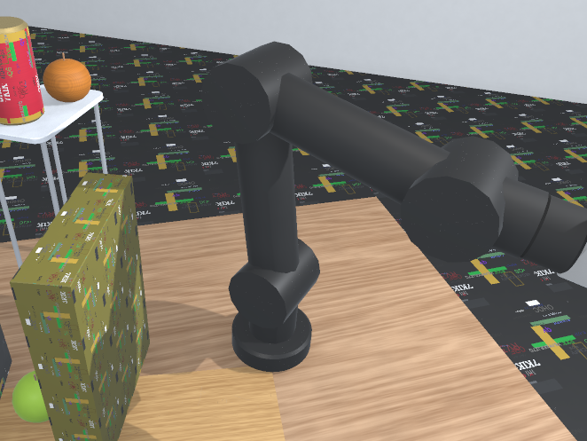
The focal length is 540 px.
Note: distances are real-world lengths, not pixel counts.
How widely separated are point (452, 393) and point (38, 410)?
55.4cm

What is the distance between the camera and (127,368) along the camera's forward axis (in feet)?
2.27

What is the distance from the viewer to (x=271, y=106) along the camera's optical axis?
0.56m

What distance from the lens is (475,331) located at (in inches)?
34.90

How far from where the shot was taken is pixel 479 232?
0.50 meters

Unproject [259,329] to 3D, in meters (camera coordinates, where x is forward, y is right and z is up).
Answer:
(0.773, -0.049, -0.156)

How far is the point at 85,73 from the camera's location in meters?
0.72

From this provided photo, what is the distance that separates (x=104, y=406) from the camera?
60.8 cm

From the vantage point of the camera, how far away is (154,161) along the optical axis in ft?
8.11

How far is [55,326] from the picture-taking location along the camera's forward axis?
0.51 meters

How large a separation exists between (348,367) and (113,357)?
0.35 m

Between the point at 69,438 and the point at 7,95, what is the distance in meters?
0.42

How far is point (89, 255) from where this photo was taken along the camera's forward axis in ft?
1.70

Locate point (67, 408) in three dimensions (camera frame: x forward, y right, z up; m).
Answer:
(0.581, -0.244, -0.203)

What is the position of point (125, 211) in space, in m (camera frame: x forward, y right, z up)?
(0.627, -0.198, 0.011)

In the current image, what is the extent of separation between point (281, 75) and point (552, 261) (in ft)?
1.07
